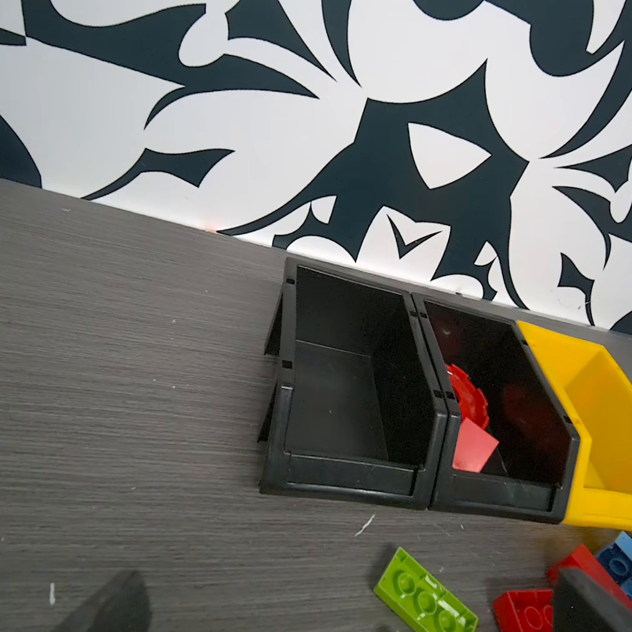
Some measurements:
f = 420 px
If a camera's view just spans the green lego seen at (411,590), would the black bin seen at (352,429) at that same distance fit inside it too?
no
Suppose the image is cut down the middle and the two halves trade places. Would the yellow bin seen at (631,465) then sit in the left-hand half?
yes
